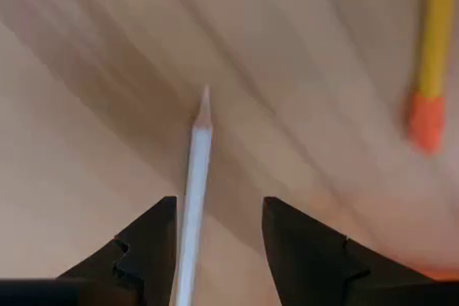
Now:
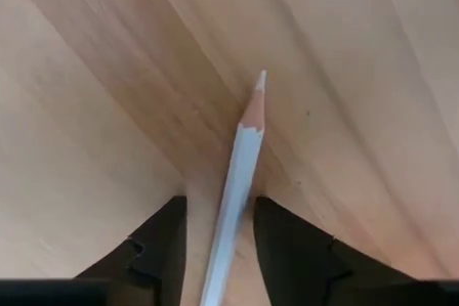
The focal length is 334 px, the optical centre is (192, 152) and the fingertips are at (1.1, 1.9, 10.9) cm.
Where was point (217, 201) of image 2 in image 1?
[182, 185]
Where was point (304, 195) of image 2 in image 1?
[247, 173]
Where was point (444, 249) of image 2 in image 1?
[363, 211]
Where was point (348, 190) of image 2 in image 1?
[279, 167]
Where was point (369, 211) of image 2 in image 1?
[298, 182]
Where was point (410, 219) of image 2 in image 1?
[332, 188]
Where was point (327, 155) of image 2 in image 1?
[259, 140]
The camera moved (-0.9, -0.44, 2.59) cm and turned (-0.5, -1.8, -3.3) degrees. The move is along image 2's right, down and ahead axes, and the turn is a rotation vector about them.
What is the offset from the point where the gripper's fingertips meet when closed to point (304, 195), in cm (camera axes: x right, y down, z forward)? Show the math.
Match in image 1: (247, 173)
Lens distortion: small
With the camera's turn undone = (247, 173) rotated by (0.5, 1.8, 3.3) degrees = (257, 174)
Shift in x = 257 - 304 = -47 px
Pixels from centre = 257 - 192 = 65 px
Depth = (focal length * move right - pixels from centre * move ahead) / shift = (334 * (-0.9) - 65 * 2.59) / (-47) = (-300.6 - 168.35) / (-47) = -468.95 / (-47) = 10.0 cm
Right of the camera = (x - centre x) * depth / focal length = (304 - 192) * 10.0 / 334 = 3.4 cm
Down from the camera = (y - centre y) * depth / focal length = (195 - 152) * 10.0 / 334 = 1.3 cm
Offset = (right, down, depth) - fingertips = (3.4, 1.3, 10.0) - (1.1, 1.9, 10.9) = (2.3, -0.6, -0.9) cm
Between the fingers? maybe
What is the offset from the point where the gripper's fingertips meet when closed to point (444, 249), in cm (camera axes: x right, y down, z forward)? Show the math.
Match in image 1: (363, 211)
Lens distortion: small
With the camera's turn undone = (363, 211) rotated by (0.5, 1.8, 3.3) degrees = (372, 219)
Shift in x = 372 - 444 = -72 px
Pixels from centre = 372 - 192 = 180 px
Depth = (focal length * move right - pixels from centre * move ahead) / shift = (334 * (-0.9) - 180 * 2.59) / (-72) = (-300.6 - 466.2) / (-72) = -766.8 / (-72) = 10.6 cm
Right of the camera: about 8.1 cm
Down from the camera: about 3.2 cm
Offset = (right, down, depth) - fingertips = (8.1, 3.2, 10.6) - (1.1, 1.9, 10.9) = (7.0, 1.3, -0.3) cm
Between the fingers? no
